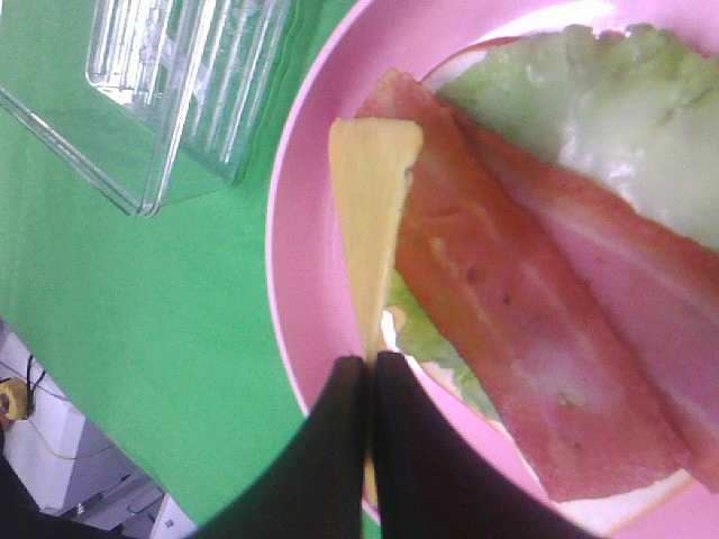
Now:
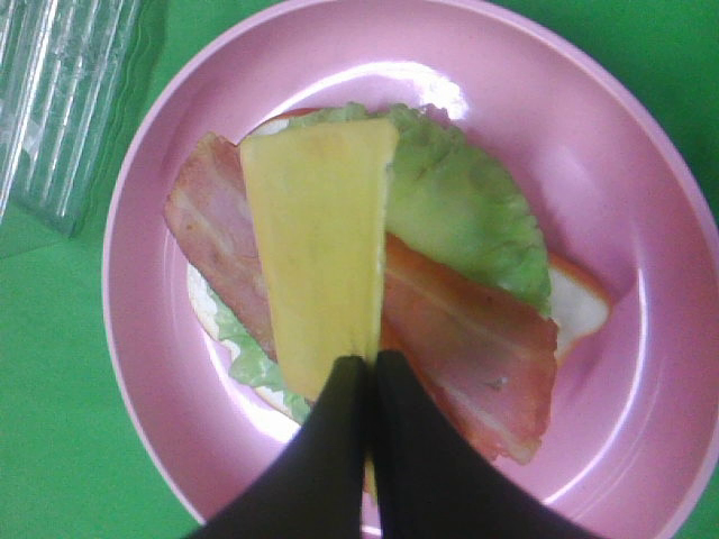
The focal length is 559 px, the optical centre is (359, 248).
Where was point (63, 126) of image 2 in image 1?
[229, 67]
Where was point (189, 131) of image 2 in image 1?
[364, 69]
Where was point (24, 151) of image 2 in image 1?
[193, 94]
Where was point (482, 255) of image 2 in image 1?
out of view
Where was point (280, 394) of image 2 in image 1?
[449, 371]
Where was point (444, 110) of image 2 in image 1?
[699, 34]
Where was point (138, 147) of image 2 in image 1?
[309, 88]
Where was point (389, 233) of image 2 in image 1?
[612, 194]
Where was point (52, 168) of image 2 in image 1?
[217, 113]
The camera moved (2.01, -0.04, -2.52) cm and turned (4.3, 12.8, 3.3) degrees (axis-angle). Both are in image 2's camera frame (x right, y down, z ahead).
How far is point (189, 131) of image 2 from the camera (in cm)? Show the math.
In image 1: (364, 69)
Lens distortion: small
Without the rotation = (364, 69) rotated by (-4.3, -12.8, -3.3) degrees = (229, 114)
Disparity in x = 229 − 189 = 40 px
Pixels from centre = 229 − 359 = -130 px
Depth = (focal length × move right − pixels from centre × move ahead) ÷ disparity = (559 × 2.01 − (-130) × (-2.52)) ÷ 40 = (1123.59 − 327.6) ÷ 40 = 795.99 ÷ 40 = 19.9 cm
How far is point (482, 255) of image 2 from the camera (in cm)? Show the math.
In image 1: out of view, so can't triangulate
Estimated depth ≈ 16.8 cm
